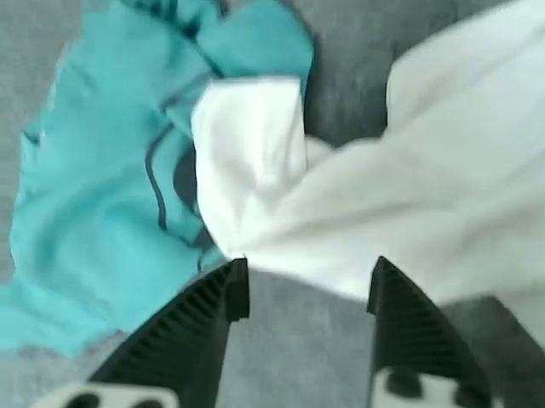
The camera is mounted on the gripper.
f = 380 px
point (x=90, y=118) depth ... 21.7 cm.
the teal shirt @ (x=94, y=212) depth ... 21.3 cm.
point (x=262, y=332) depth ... 23.3 cm.
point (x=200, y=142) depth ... 18.2 cm.
